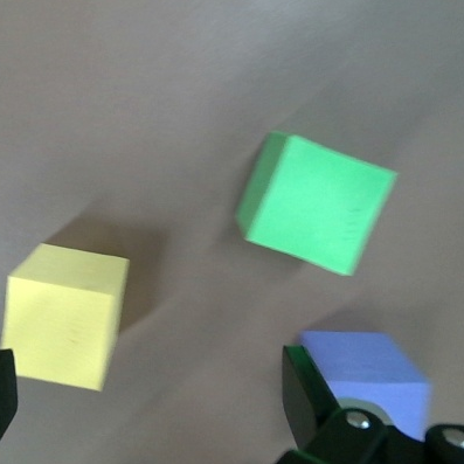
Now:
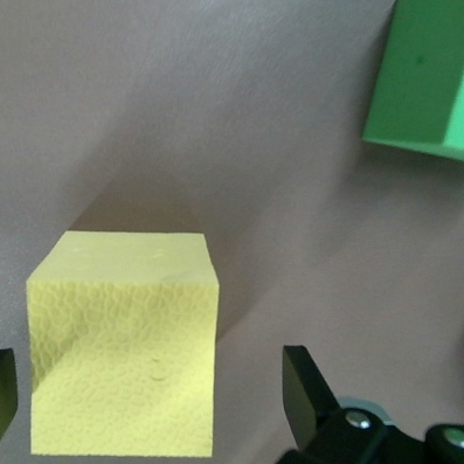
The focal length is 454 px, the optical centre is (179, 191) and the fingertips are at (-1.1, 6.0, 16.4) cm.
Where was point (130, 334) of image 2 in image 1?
[61, 315]
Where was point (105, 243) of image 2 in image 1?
[63, 257]
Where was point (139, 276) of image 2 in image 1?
[73, 282]
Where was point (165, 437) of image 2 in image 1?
[72, 374]
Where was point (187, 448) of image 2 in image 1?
[83, 382]
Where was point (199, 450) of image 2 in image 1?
[90, 385]
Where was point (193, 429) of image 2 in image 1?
[88, 372]
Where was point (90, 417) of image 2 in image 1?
[33, 356]
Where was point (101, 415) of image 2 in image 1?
[39, 356]
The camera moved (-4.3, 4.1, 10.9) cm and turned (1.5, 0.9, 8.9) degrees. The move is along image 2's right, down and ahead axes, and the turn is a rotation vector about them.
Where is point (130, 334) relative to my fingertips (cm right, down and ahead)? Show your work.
Match in image 1: (61, 315)
Lens distortion: small
With the camera's turn undone = (61, 315) rotated by (-1.5, -0.9, -8.9) degrees = (74, 346)
Shift in x = 74 - 130 = -56 px
Pixels from centre = 74 - 179 = -105 px
Depth = (focal length * move right - pixels from centre * move ahead) / shift = (454 * (-4.3) - (-105) * 10.9) / (-56) = (-1952.2 - (-1144.5)) / (-56) = -807.7 / (-56) = 14.4 cm
Right of the camera = (x - centre x) * depth / focal length = (130 - 179) * 14.4 / 454 = -1.6 cm
Down from the camera = (y - centre y) * depth / focal length = (334 - 191) * 14.4 / 454 = 4.5 cm
Offset = (right, down, depth) - fingertips = (-1.6, 4.5, 14.4) - (-1.1, 6.0, 16.4) = (-0.5, -1.5, -2.0) cm
Would closing now pinch that exact spot? maybe
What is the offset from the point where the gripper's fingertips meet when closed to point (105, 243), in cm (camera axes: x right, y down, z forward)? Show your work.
Match in image 1: (63, 257)
Lens distortion: small
With the camera's turn undone = (63, 257) rotated by (-1.5, -0.9, -8.9) degrees = (67, 287)
Shift in y = 287 - 243 = 44 px
Pixels from centre = 287 - 191 = 96 px
Depth = (focal length * move down - pixels from centre * move ahead) / shift = (454 * 4.1 - 96 * 10.9) / 44 = (1861.4 - 1046.4) / 44 = 815 / 44 = 18.5 cm
Right of the camera = (x - centre x) * depth / focal length = (105 - 179) * 18.5 / 454 = -3.0 cm
Down from the camera = (y - centre y) * depth / focal length = (243 - 191) * 18.5 / 454 = 2.1 cm
Offset = (right, down, depth) - fingertips = (-3.0, 2.1, 18.5) - (-1.1, 6.0, 16.4) = (-1.9, -3.9, 2.1) cm
Would closing now pinch that exact spot? no
